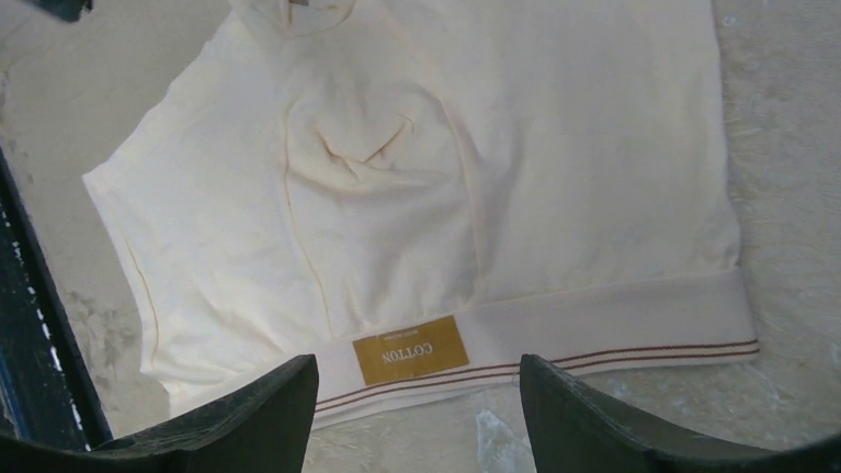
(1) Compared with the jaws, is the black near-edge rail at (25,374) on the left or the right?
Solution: The black near-edge rail at (25,374)? left.
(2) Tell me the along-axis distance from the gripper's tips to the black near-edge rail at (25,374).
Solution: Still 118 mm.
